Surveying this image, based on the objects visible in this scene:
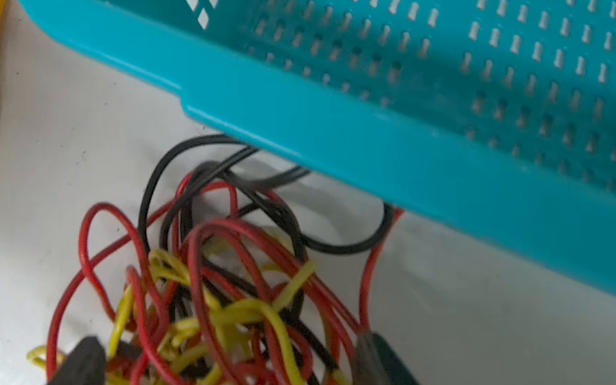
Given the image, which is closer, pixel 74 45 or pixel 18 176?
pixel 74 45

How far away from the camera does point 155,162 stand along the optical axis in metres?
0.20

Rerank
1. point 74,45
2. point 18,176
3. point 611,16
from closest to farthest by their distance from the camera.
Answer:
1. point 74,45
2. point 18,176
3. point 611,16

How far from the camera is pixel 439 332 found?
19.5 centimetres

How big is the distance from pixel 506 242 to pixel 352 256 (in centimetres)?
10.4

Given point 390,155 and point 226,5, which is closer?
point 390,155

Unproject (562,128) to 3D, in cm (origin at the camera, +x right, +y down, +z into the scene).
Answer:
(10.1, -2.7, 20.8)

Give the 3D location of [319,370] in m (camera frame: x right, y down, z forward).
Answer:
(0.002, 0.053, 0.169)

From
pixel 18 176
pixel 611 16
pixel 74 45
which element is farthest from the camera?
pixel 611 16

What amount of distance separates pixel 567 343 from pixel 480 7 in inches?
5.12

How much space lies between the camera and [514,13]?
0.21 m

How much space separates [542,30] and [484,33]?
25mm

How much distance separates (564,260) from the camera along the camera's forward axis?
0.317ft

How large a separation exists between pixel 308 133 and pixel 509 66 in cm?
15.0

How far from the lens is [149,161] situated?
195 mm

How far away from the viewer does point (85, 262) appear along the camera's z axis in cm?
18.0

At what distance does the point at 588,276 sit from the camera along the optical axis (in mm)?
97

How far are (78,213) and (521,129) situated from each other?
0.614 feet

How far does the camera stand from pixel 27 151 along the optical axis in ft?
0.63

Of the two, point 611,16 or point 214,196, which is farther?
point 611,16

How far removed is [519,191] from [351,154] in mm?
31

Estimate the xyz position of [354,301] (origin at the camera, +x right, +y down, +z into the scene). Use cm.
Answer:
(1.6, 3.7, 19.4)

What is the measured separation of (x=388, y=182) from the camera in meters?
0.10
